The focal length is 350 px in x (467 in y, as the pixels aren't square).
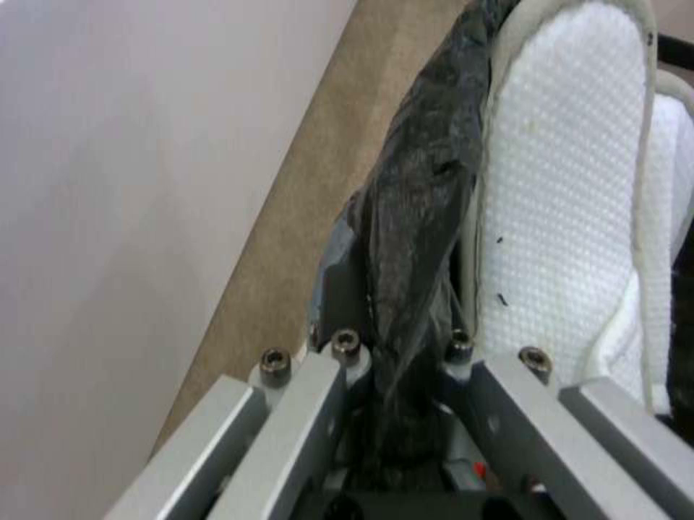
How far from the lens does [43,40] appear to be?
20.7 centimetres

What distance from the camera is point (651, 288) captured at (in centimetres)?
15.7

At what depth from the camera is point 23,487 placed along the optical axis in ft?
0.969

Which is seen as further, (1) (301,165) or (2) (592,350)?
(1) (301,165)

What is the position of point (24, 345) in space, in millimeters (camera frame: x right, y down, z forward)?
(-231, 48, 255)

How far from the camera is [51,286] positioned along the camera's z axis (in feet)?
0.857

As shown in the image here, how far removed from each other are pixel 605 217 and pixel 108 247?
1.146 feet

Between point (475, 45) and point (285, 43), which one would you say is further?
point (285, 43)

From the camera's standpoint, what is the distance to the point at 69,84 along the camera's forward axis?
0.229m

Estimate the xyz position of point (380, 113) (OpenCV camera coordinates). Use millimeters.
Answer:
(82, -251, 827)

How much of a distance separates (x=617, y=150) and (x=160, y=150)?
0.345 m

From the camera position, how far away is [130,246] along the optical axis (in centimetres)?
33.5

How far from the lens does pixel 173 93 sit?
0.331 m

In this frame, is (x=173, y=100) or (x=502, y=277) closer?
(x=502, y=277)

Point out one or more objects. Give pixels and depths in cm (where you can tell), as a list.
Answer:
- white slipper (564, 217): 13.4 cm
- black bag (411, 239)

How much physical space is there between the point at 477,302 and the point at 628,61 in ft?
0.253

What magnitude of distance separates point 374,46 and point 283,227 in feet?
1.688

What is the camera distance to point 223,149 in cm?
45.7
